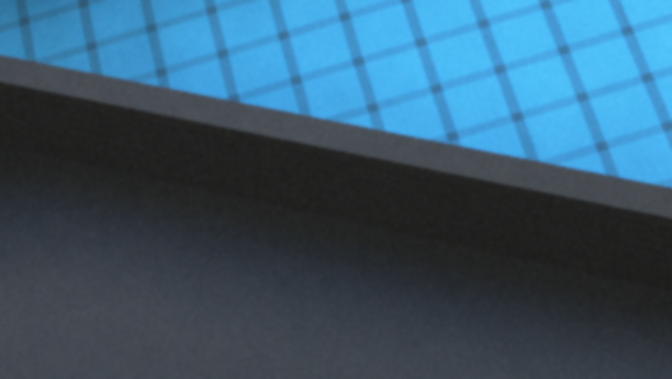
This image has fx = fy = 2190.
How far away from the viewer does pixel 503,28 sit (millimeters)? Format: JSON
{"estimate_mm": 563}
Compute the norm of the vector from pixel 357,299 to pixel 331,331. (Unit: millimeters) Format: JSON
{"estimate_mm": 10}
I need the actual distance from pixel 116,47 to pixel 239,198, not the on-screen one. (Unit: millimeters) Format: JSON
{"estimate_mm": 70}
is pixel 357,299 closer than 1000 mm to the camera
Format: JSON
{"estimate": true}
Please report the distance between the lens and pixel 116,47. (Unit: millimeters) Format: JSON
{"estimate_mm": 587}
What's the distance to pixel 331,331 from the camera position (millimeters)? Format: JSON
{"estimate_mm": 511}
Pixel 503,28 and pixel 92,335: distance (millimeters)? Format: JSON
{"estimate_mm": 132}
Can you tell how far pixel 92,335 is from the camera (millimeters)? Format: JSON
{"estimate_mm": 524}
